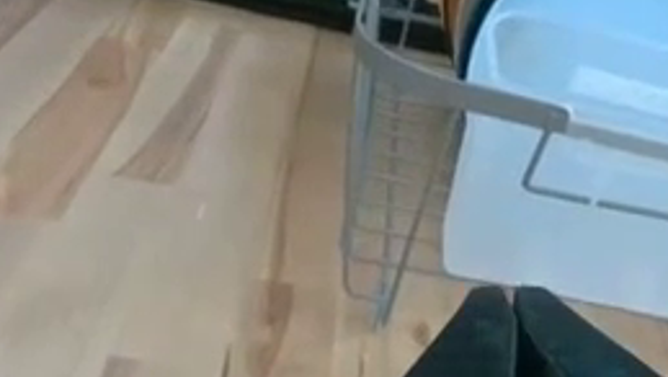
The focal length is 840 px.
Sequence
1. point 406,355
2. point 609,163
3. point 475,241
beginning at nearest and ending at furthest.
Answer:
1. point 609,163
2. point 475,241
3. point 406,355

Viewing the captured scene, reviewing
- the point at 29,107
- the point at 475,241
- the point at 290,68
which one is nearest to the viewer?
the point at 475,241

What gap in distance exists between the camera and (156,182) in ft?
1.47

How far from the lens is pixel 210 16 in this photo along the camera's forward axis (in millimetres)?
661

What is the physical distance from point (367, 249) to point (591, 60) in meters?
0.16

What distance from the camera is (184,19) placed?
25.44 inches

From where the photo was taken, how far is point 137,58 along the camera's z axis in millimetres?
572

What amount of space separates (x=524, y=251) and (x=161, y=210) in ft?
0.63

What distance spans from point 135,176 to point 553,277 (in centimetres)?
22.8

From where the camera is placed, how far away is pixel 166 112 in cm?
51.6

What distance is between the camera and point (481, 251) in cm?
32.6

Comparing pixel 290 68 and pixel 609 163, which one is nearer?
pixel 609 163

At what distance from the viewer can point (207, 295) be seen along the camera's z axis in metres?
0.38

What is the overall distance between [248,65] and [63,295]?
0.27 metres

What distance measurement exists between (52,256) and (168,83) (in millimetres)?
191

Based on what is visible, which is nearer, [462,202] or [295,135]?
[462,202]

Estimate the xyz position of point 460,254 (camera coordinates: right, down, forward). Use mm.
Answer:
(51, 26, 331)

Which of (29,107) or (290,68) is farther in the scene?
(290,68)

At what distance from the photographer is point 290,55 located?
629 millimetres

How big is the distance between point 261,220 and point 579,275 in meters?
0.17

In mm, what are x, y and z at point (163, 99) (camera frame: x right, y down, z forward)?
(-101, -54, 529)

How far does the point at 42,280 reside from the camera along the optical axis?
1.208 feet

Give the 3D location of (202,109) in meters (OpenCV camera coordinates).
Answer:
(-0.078, -0.048, 0.529)
